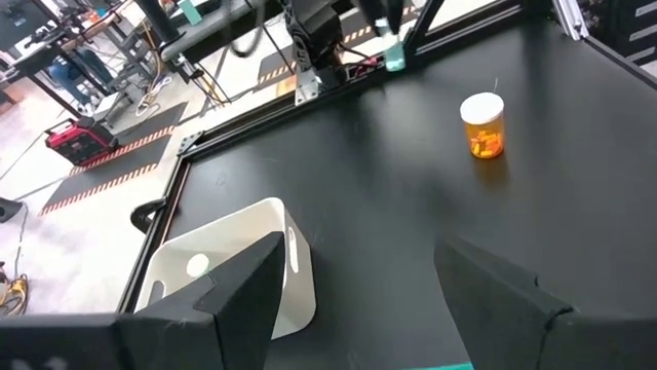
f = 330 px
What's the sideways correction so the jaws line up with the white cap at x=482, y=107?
Best guess: 16.0 cm to the right.

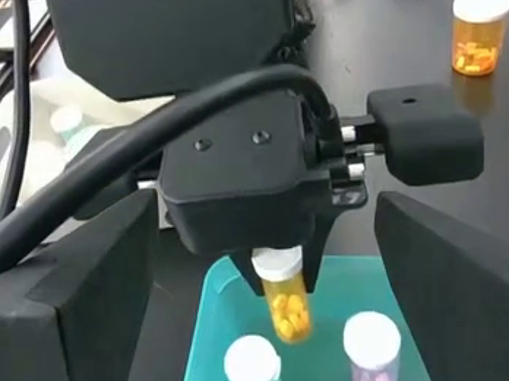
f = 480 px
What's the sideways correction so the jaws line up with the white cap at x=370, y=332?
Best guess: 6.4 cm to the right.

